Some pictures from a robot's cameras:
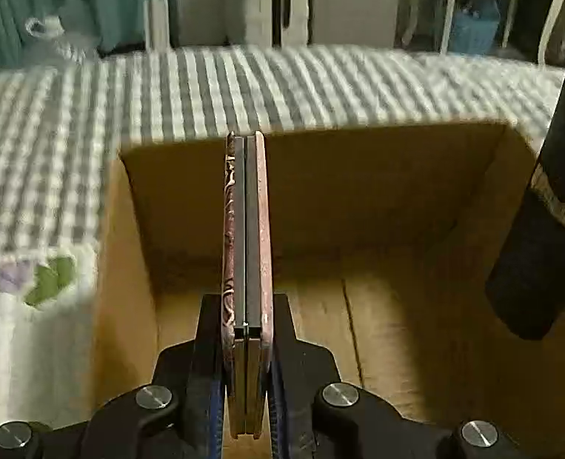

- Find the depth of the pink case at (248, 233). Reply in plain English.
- The pink case at (248, 233) sits 0.091 metres from the camera.
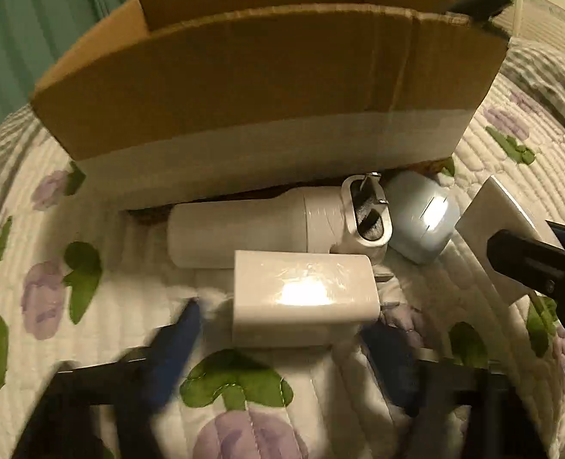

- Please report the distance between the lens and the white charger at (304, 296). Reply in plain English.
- The camera is separated from the white charger at (304, 296) by 0.080 metres.
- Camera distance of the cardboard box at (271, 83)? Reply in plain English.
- The distance from the camera to the cardboard box at (271, 83) comes out to 0.073 metres.
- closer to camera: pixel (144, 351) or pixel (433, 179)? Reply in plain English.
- For pixel (144, 351) versus pixel (433, 179), closer to the camera is pixel (144, 351).
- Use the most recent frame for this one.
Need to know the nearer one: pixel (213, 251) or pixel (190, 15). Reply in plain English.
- Comparing pixel (213, 251) and pixel (190, 15), the smaller distance from the camera belongs to pixel (213, 251).
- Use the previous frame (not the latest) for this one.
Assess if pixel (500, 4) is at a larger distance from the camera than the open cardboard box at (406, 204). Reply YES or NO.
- YES
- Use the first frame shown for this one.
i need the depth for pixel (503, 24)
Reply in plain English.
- Relative to the camera, pixel (503, 24) sits at a depth of 1.989 metres.
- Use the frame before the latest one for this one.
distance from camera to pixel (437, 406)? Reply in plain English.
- Looking through the camera, pixel (437, 406) is about 0.216 metres away.
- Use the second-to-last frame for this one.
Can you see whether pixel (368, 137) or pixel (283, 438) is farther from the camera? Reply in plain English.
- In terms of distance to the camera, between pixel (368, 137) and pixel (283, 438) the larger belongs to pixel (368, 137).
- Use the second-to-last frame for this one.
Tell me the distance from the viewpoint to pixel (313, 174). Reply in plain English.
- The camera sees pixel (313, 174) at a depth of 0.223 metres.
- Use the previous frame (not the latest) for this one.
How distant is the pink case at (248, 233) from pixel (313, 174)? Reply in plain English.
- The actual distance between pixel (313, 174) and the pink case at (248, 233) is close to 0.136 metres.
